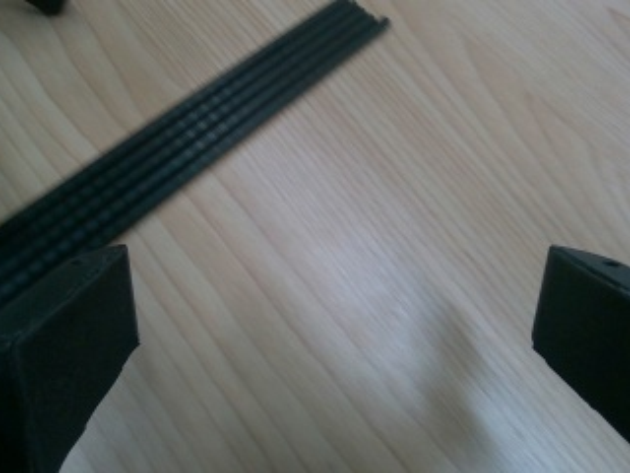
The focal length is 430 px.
Input: does the spot at <625, 26> sit closer to the lens than the spot at <300, 302> does
Output: no
Input: does the spot at <581, 308> sit closer to the lens than the strip located at <144, 166> does
Output: yes
Input: Is the camera more than 6 centimeters away from the spot at <489, 158>?
Output: yes
Input: Could you estimate how far the spot at <392, 52> is from the camera (cm)? A rough figure will do.
Output: Somewhere near 16 centimeters.
Input: Guess how far the spot at <619, 142> is from the lens. Answer in cm. A rough figure will do.
Output: Around 15 centimeters.
